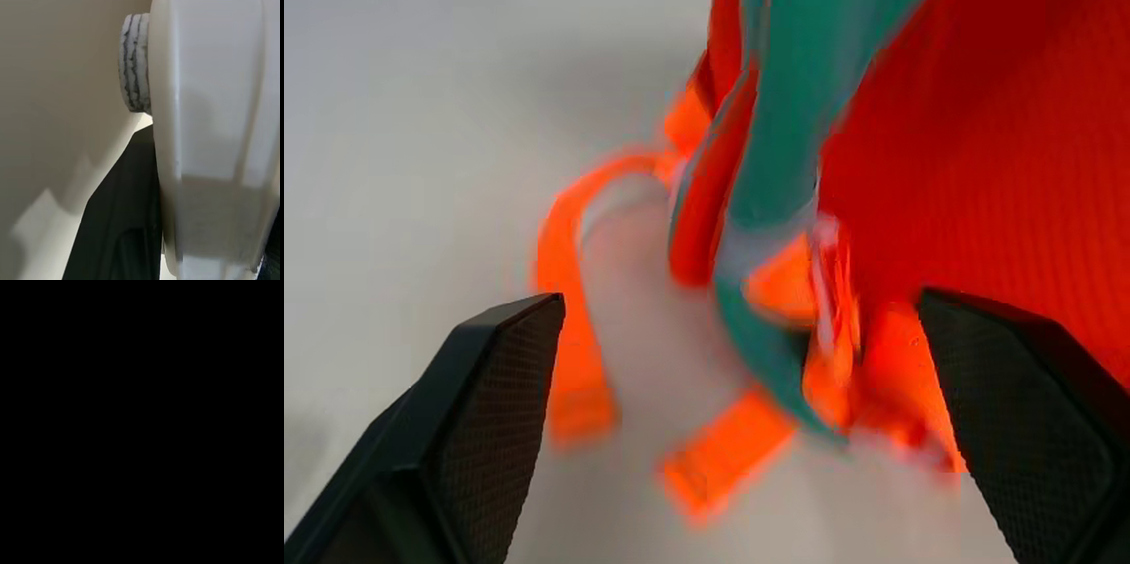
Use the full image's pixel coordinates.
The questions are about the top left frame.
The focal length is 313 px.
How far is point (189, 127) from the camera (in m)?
0.05
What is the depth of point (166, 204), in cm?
6.2
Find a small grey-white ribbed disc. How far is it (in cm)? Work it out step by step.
Position in the image: (136, 62)
Opposite edges: (133, 14), (135, 112)
Apparent size = sqrt((135 - 133)^2 + (112 - 14)^2) = 98 px
True size: about 2.0 cm
Distance from the camera = focal length * true size / apparent size = 313 * 2.0 / 98 = 6.4 cm
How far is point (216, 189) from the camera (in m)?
0.06
